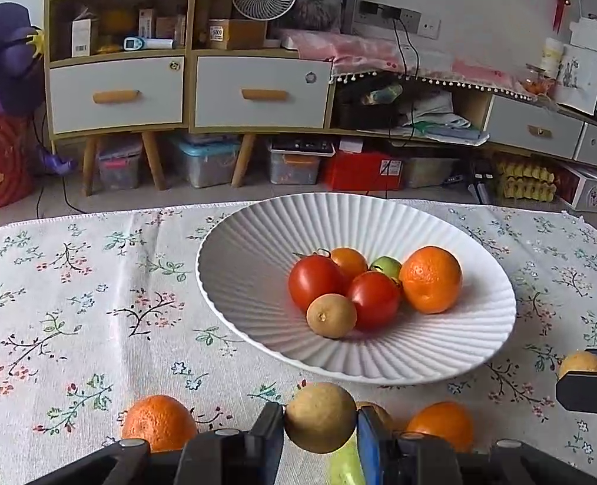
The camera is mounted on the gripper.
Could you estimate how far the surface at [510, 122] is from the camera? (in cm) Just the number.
131.1
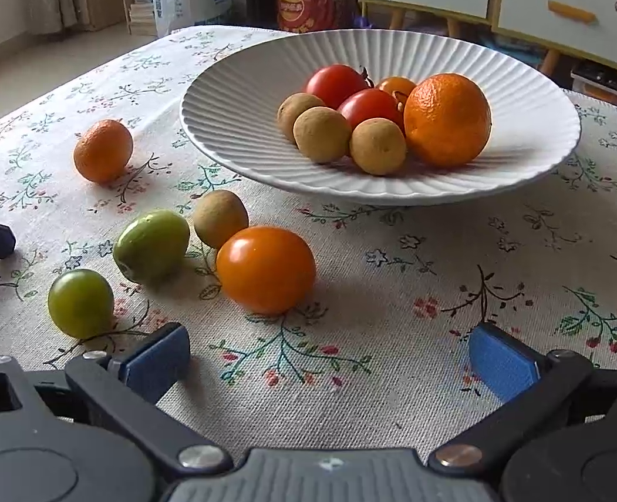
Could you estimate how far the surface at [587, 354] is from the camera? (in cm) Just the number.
14.1
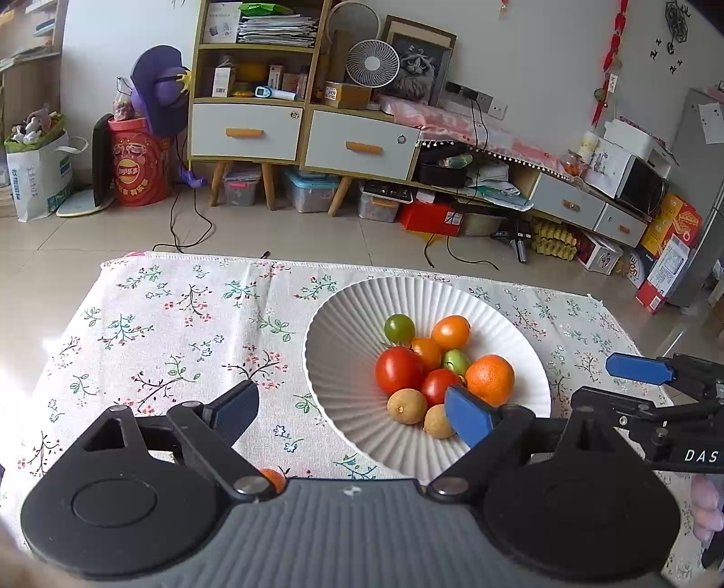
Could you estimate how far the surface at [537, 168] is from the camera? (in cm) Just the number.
110.3
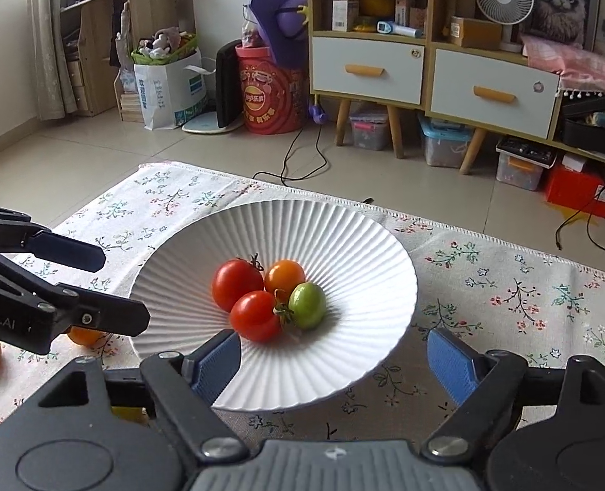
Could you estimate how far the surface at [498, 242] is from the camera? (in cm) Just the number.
33.9
